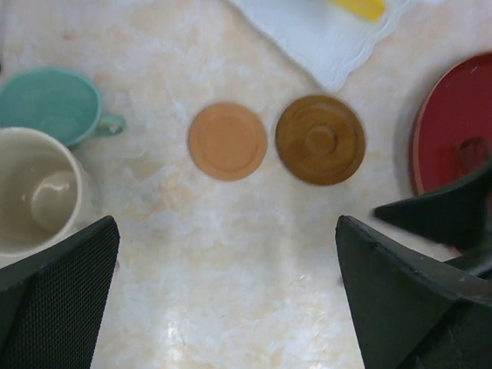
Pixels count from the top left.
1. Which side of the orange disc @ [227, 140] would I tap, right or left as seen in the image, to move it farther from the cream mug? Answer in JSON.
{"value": "left"}
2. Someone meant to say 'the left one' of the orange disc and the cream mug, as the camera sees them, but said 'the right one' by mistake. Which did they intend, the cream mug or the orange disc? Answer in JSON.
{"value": "the cream mug"}
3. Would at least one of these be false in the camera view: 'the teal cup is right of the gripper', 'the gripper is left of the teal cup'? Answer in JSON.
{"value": "yes"}
